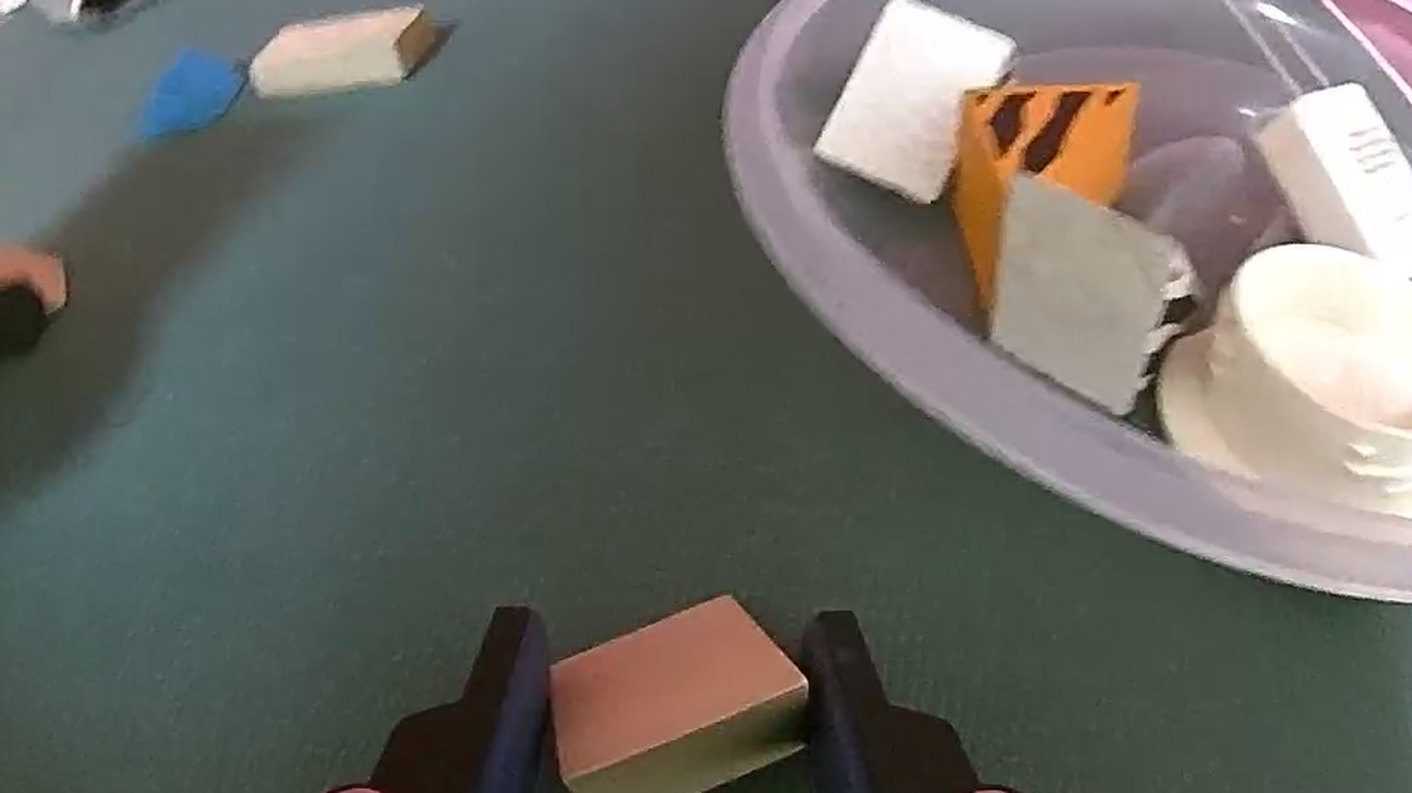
The span of the wooden block seen at (694, 701) from edge to edge is 3.1 centimetres.
Measured from the camera, the closer of the wooden block seen at (694, 701) and the obstructing plastic bowl is the wooden block.
